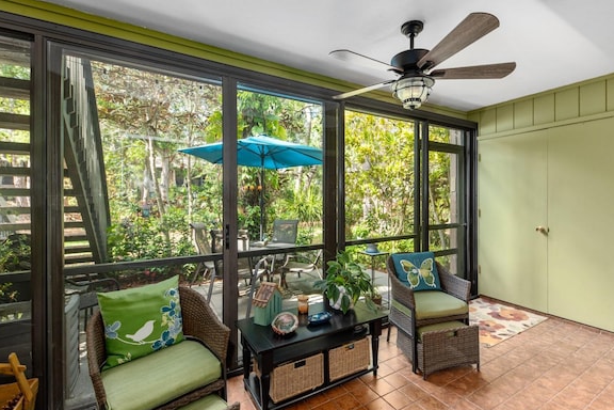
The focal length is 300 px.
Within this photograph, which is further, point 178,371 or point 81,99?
point 81,99

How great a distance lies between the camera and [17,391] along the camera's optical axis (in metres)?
1.77

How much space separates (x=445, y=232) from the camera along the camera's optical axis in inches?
163

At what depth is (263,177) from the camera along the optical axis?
2.74 m

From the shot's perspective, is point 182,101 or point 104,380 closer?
point 104,380

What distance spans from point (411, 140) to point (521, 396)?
2.79 metres

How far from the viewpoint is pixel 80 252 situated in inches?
82.7

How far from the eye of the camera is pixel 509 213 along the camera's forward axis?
12.8 ft

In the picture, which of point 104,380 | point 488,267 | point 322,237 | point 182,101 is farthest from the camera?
point 488,267

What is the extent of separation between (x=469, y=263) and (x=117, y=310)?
431cm

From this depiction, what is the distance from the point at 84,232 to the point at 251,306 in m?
1.38

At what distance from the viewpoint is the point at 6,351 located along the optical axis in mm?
1939

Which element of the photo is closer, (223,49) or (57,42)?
(57,42)

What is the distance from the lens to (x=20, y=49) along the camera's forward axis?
193 cm

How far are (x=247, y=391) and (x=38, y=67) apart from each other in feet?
8.48

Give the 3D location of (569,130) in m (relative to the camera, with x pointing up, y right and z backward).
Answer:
(0.85, 3.02, -3.28)

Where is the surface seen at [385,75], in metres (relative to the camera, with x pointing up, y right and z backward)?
(1.32, 0.81, -3.00)

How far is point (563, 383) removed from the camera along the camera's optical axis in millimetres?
2249

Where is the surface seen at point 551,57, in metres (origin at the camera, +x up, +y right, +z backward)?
(1.32, 2.19, -2.55)

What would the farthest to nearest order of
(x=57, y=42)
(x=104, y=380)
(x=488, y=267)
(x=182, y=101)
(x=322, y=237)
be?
1. (x=488, y=267)
2. (x=322, y=237)
3. (x=182, y=101)
4. (x=57, y=42)
5. (x=104, y=380)

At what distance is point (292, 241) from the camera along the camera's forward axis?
2.90 metres

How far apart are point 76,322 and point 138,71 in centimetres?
184

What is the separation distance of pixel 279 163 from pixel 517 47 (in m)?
2.24
